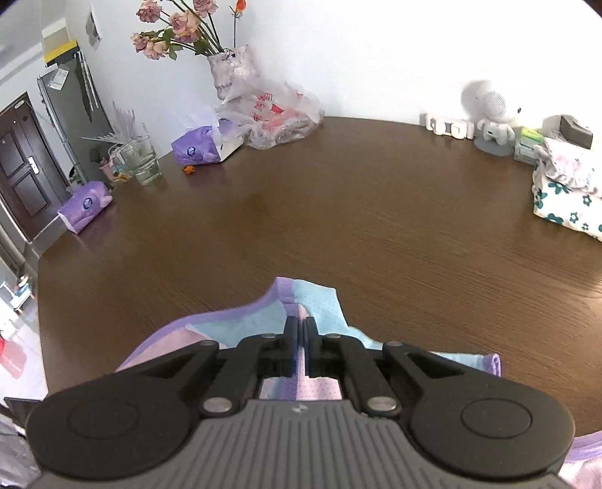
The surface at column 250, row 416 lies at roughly 5.3 cm from the camera.
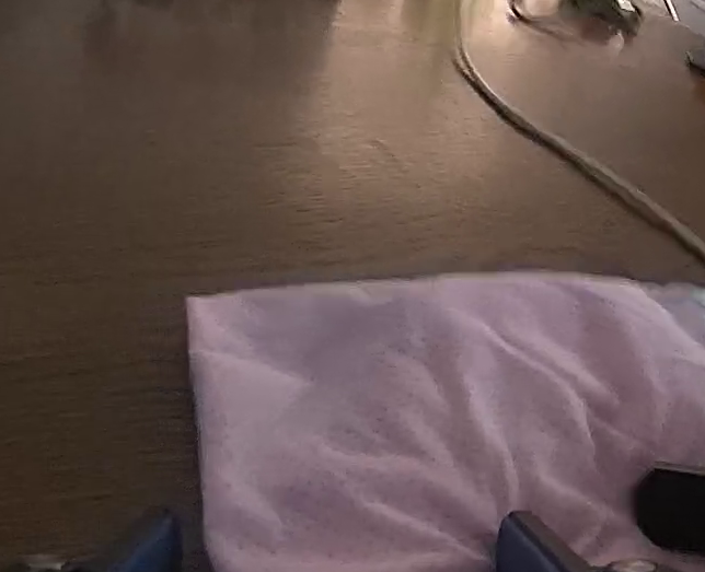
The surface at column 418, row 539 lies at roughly 14.6 cm from the camera.
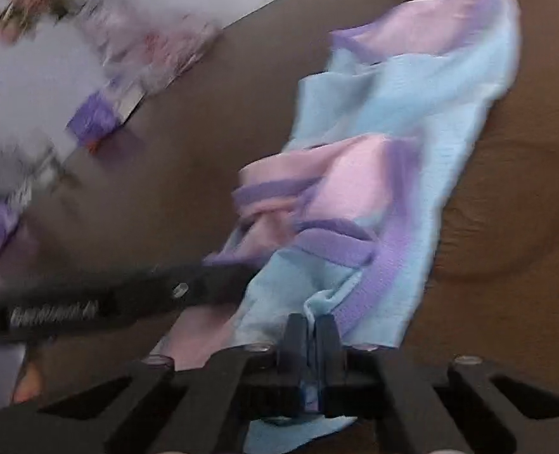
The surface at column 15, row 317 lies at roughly 15.0 cm from the camera.
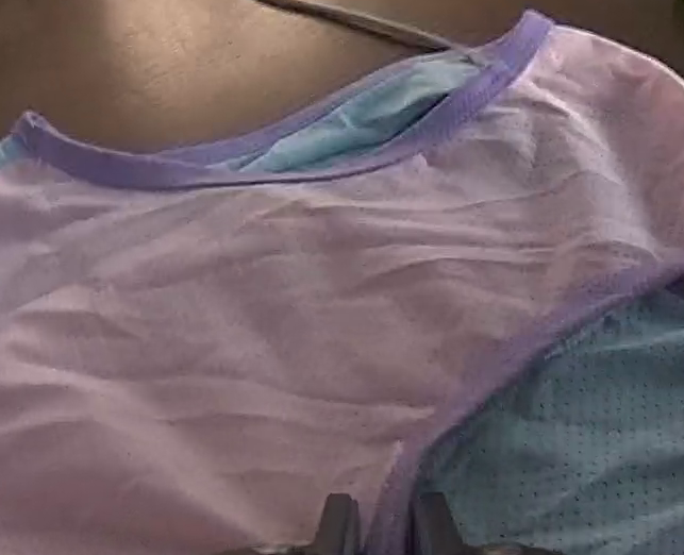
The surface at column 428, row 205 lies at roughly 23.4 cm from the camera.
